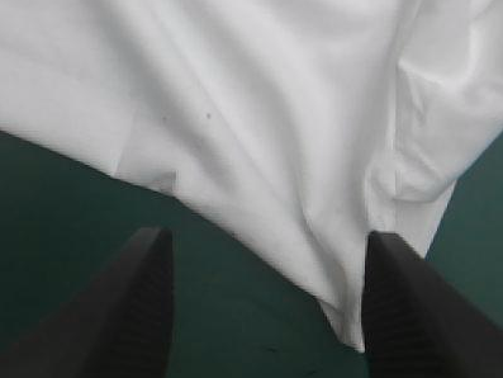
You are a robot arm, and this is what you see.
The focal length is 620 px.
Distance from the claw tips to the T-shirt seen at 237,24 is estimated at 185mm.
